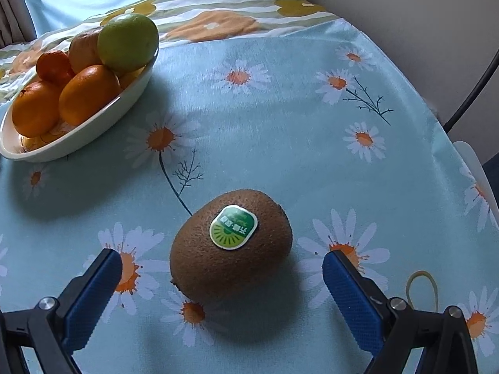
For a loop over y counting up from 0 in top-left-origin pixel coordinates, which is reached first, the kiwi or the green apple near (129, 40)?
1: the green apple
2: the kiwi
1
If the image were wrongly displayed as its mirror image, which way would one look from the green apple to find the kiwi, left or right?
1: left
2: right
1
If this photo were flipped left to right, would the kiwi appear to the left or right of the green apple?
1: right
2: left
2
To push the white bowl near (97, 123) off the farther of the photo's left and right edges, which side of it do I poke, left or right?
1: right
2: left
2
